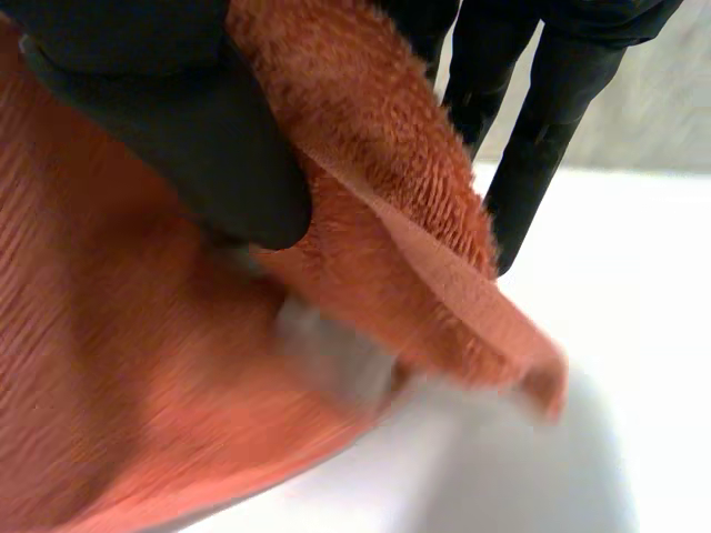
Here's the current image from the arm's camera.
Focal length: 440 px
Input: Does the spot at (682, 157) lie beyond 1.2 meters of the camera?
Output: no
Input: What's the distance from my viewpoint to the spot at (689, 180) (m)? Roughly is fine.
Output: Along the camera's viewing axis, the spot at (689, 180) is 0.48 meters out.
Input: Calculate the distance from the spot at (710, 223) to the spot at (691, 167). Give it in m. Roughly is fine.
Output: Measured point to point, the spot at (710, 223) and the spot at (691, 167) are 0.21 meters apart.
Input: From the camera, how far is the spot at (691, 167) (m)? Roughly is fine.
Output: The spot at (691, 167) appears at a camera distance of 0.50 meters.
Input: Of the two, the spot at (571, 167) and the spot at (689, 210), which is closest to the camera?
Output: For the spot at (571, 167) versus the spot at (689, 210), closer to the camera is the spot at (689, 210).
